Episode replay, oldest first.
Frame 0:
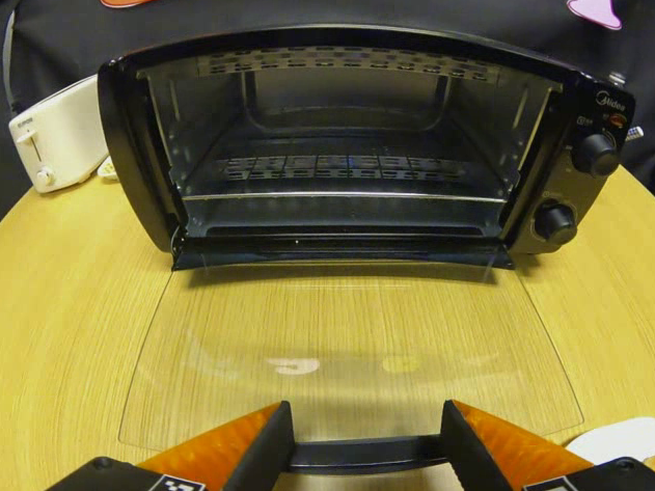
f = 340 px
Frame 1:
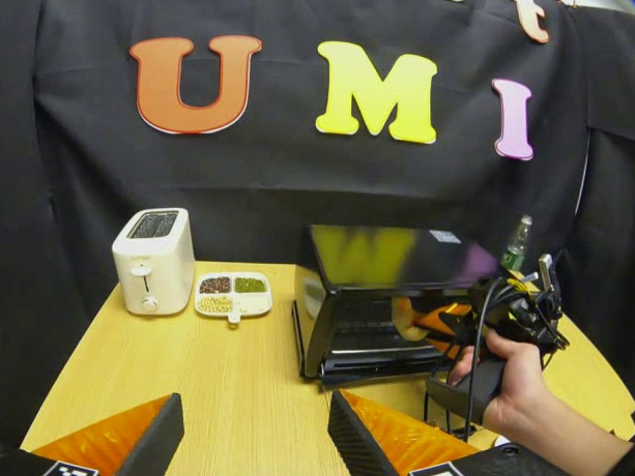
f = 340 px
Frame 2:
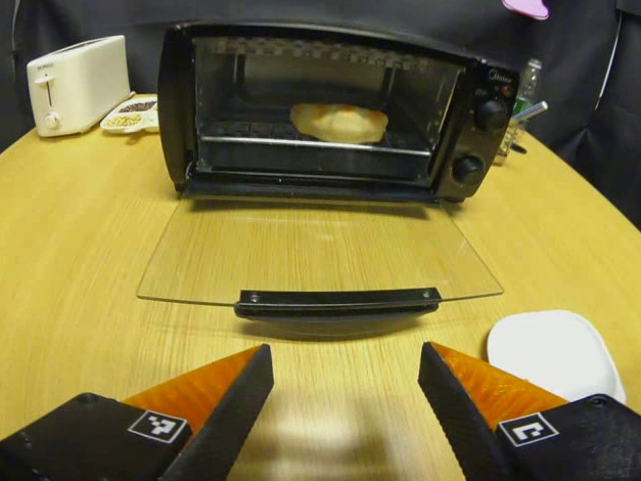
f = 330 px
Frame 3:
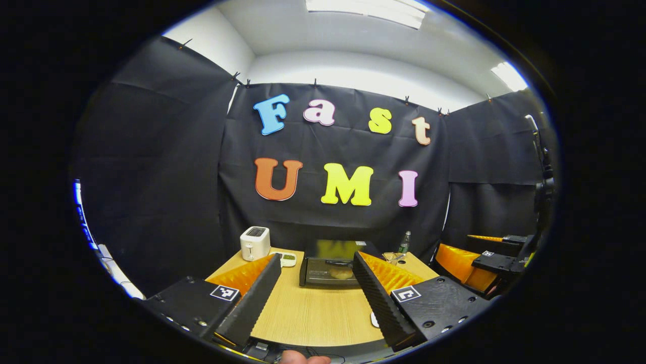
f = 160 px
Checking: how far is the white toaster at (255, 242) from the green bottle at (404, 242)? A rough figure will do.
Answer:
0.79m
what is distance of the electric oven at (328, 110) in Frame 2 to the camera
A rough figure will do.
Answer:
I'd say 0.27m.
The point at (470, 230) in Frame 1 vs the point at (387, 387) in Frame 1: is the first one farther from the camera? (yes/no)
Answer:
yes
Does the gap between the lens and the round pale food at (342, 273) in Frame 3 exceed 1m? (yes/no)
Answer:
no
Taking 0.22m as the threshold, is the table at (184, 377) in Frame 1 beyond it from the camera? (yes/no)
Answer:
yes
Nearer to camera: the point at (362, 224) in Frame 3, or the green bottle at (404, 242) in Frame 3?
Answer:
The green bottle at (404, 242) in Frame 3 is in front.
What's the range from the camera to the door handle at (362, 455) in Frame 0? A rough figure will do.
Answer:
0.13m, roughly.
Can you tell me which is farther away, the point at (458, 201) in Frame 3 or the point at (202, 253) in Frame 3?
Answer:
That would be the point at (458, 201) in Frame 3.
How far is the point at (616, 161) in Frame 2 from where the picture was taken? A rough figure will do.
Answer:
Maybe 0.63m.
